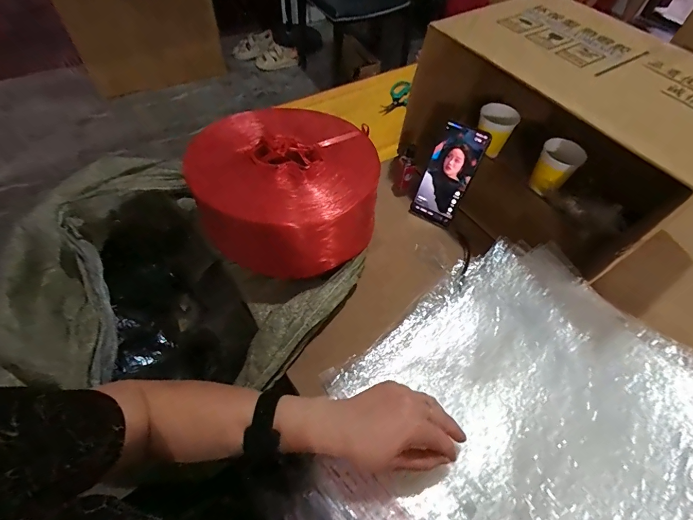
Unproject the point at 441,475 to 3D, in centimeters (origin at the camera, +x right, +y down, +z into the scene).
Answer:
(10.4, 23.5, 40.6)

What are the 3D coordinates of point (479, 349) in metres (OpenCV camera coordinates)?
(0.174, 0.118, 0.487)

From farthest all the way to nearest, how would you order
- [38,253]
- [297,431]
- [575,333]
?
[38,253], [575,333], [297,431]

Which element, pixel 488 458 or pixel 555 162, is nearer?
pixel 488 458

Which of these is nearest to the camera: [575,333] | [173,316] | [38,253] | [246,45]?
[575,333]

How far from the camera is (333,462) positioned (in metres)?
0.408

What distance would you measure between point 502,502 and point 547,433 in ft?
0.325

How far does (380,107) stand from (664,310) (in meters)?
0.666

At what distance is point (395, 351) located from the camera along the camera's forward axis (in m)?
0.478

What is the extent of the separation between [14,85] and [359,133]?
1437 millimetres

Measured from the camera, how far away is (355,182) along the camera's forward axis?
0.513 m

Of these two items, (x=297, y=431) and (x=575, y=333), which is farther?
(x=575, y=333)

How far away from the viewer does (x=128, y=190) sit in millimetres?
634

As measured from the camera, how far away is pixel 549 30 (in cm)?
55.7

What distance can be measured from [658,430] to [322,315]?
0.426 metres

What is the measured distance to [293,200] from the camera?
0.491m

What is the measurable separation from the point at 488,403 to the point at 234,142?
1.661ft

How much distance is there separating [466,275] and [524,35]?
353 mm

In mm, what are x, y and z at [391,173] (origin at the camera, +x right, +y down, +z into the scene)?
(86, -167, 717)

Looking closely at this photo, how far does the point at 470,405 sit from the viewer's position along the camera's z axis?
453mm

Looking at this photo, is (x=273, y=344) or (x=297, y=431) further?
(x=273, y=344)

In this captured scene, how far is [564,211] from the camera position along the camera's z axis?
2.095ft

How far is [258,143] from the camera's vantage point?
55.3cm
